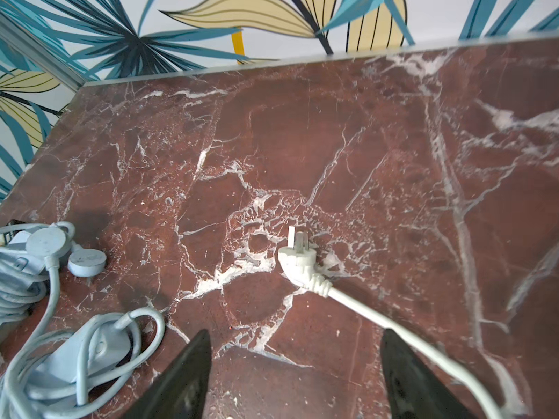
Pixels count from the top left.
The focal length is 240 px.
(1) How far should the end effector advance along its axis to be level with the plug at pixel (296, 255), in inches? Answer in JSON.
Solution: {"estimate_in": 4.1}
